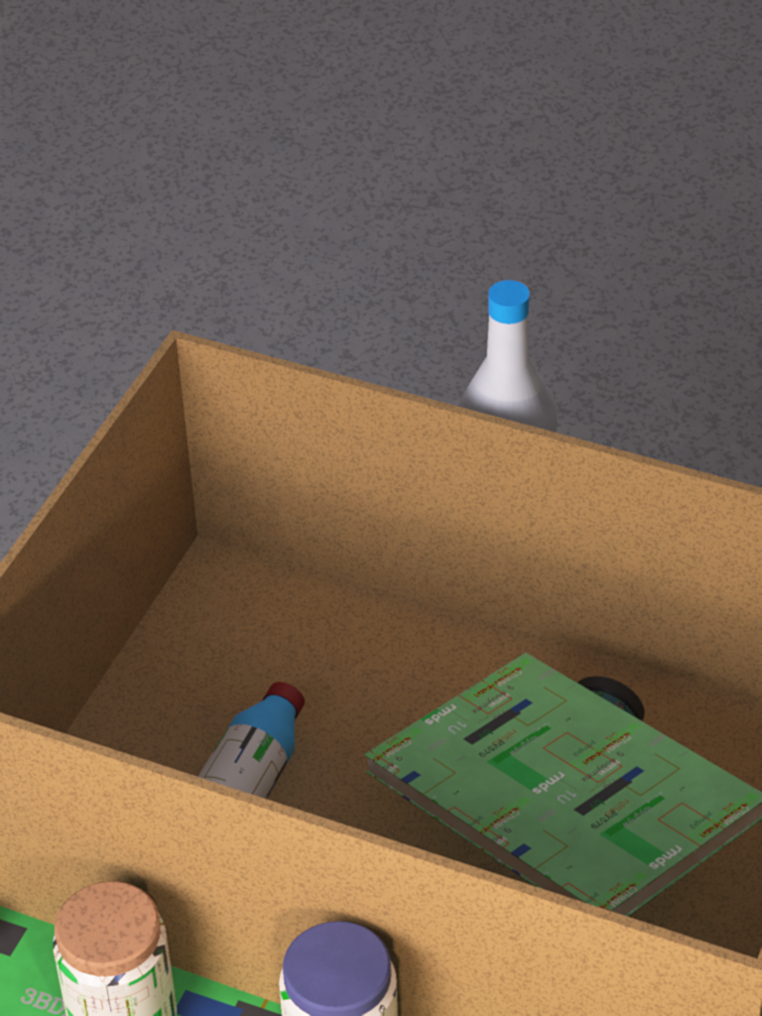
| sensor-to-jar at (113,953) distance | 1.7 m |
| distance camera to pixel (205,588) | 2.1 m |
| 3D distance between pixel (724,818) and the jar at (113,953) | 0.4 m |
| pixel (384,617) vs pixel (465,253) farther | Pixel (465,253) |
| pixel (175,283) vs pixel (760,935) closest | Pixel (760,935) |
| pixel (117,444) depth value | 1.9 m |
